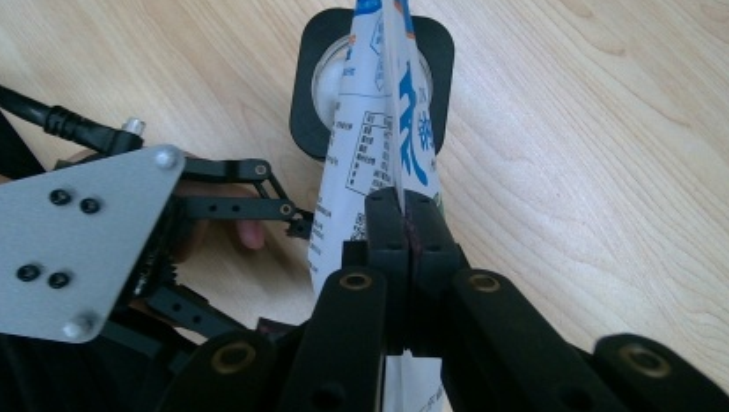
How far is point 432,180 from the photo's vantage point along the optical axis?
122mm

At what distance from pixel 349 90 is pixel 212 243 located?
179 millimetres

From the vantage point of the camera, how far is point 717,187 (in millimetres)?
250

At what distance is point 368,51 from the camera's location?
0.390 ft

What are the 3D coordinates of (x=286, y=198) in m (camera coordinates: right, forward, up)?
(-0.041, 0.203, 0.004)

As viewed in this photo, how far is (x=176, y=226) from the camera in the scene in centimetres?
17.2

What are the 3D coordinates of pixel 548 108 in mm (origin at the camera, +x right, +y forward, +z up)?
(124, 256, 66)

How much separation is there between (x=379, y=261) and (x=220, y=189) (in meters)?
0.136

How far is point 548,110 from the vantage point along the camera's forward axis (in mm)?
256

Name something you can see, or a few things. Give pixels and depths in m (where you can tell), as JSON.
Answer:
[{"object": "white pouch", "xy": [381, 145], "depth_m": 0.121}, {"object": "black-rimmed clear container", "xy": [312, 94]}]

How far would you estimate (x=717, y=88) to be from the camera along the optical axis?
0.827 ft

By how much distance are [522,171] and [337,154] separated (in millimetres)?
166

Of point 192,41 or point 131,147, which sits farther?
point 192,41

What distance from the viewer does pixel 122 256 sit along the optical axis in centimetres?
12.1

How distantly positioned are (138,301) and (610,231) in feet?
0.904

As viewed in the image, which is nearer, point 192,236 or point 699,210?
point 192,236

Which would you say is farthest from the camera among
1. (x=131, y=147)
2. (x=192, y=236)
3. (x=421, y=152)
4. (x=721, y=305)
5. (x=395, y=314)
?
(x=721, y=305)

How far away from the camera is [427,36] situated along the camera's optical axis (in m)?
0.179
